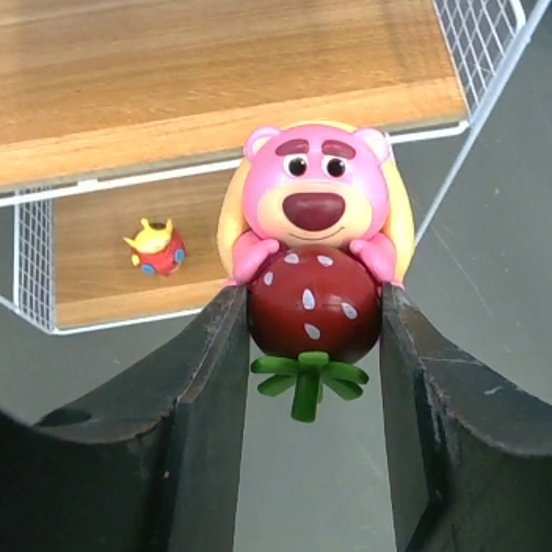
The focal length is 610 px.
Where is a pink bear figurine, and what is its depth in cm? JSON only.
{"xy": [314, 182], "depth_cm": 14.6}
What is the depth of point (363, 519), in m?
0.469
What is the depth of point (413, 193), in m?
0.573
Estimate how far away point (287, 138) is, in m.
0.152
